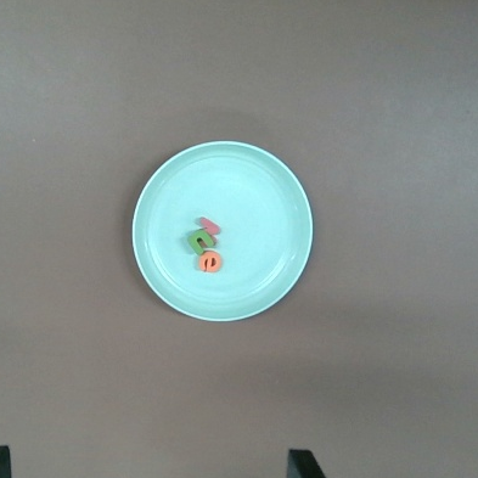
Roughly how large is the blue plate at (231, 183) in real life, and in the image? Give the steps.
Actual size ≈ 19.7 cm
Opposite edges: (222, 141), (222, 320)
Apparent size = 320 − 141 = 179 px
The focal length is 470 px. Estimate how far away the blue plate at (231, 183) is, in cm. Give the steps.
Depth = focal length × actual size ÷ apparent size = 470 × 19.7 ÷ 179 = 51.7 cm
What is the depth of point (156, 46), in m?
0.49
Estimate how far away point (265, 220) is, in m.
0.53
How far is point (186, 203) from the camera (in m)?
0.53
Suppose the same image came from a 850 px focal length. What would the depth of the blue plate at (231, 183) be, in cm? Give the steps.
Depth = focal length × actual size ÷ apparent size = 850 × 19.7 ÷ 179 = 93.5 cm
